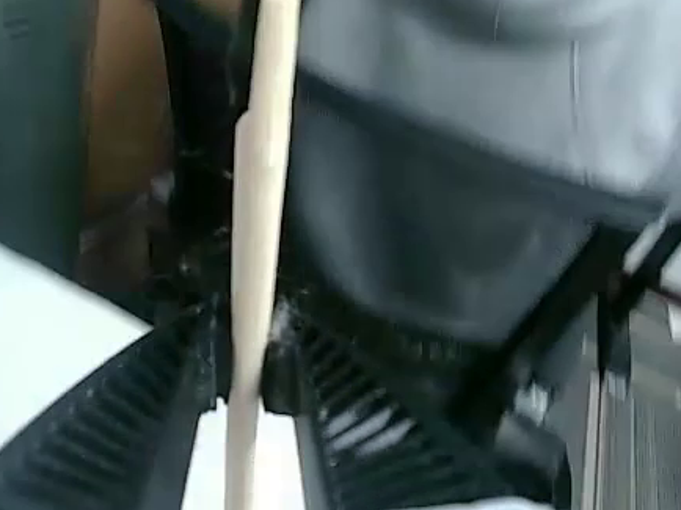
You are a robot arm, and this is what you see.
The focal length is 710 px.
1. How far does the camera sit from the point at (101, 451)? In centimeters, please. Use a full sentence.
The picture puts the point at (101, 451) at a depth of 9.0 cm.
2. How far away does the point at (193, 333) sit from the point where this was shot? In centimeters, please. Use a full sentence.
Relative to the camera, the point at (193, 333) sits at a depth of 11.8 cm.
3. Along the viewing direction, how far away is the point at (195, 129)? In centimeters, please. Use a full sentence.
The distance from the camera to the point at (195, 129) comes out to 67.5 cm.
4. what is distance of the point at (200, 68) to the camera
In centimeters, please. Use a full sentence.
The picture puts the point at (200, 68) at a depth of 61.6 cm.
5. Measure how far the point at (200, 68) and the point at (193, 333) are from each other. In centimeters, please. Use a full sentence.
Taking depth into account, the point at (200, 68) and the point at (193, 333) are 53.8 cm apart.
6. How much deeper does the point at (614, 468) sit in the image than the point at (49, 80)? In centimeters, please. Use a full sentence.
From the viewpoint, the point at (614, 468) is farther than the point at (49, 80) by approximately 48.6 cm.
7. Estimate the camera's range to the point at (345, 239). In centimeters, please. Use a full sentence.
The camera is separated from the point at (345, 239) by 62.8 cm.
